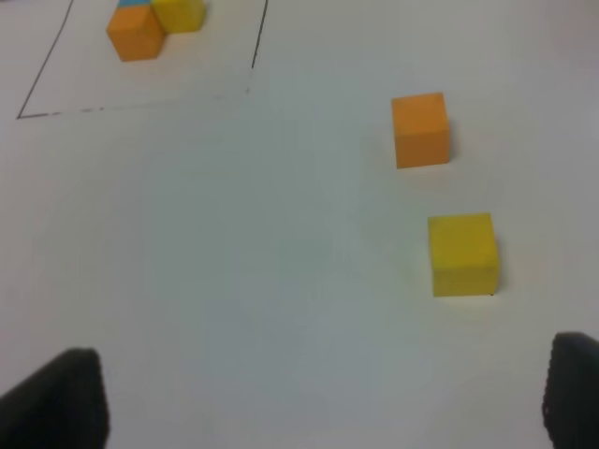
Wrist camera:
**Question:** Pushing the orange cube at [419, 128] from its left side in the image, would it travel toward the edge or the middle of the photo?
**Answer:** the edge

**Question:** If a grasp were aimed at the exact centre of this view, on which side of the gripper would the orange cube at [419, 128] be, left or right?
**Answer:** right

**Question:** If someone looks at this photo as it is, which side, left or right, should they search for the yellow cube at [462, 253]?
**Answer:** right

